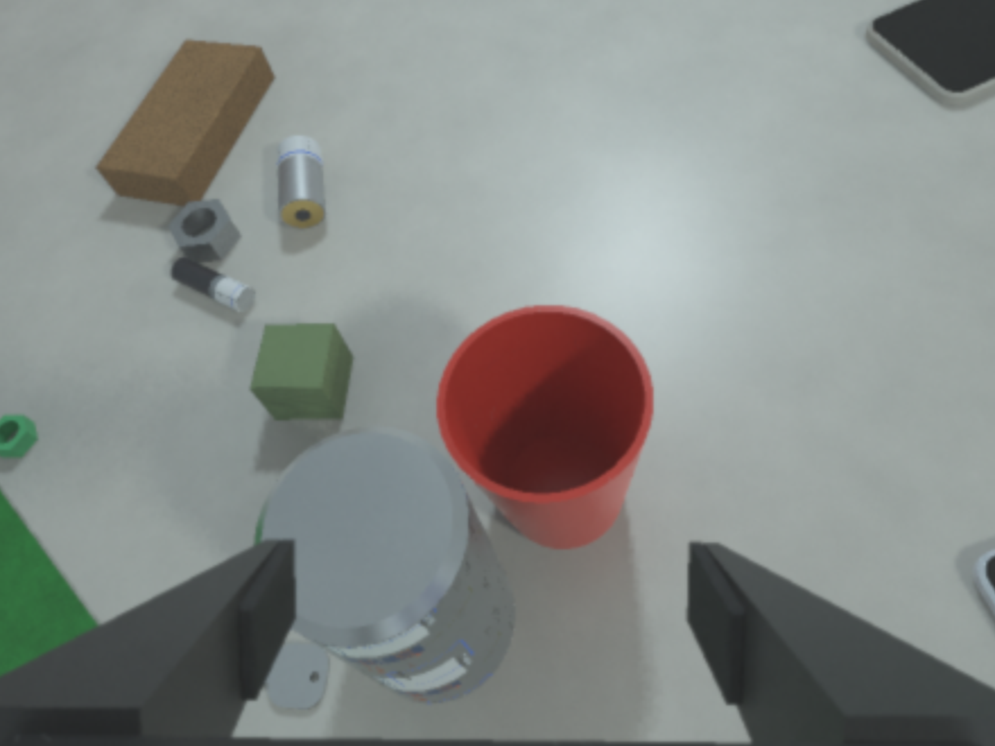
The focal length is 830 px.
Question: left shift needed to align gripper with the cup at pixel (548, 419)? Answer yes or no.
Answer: No.

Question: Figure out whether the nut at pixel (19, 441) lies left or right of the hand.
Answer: Left.

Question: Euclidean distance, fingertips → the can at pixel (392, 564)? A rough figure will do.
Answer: 10 centimetres.

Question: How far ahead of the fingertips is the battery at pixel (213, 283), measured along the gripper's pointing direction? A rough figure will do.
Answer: 30 centimetres.

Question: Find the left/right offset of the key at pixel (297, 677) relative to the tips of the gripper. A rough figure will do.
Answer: Left 8 centimetres.

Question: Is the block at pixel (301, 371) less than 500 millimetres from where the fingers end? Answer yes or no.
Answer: Yes.

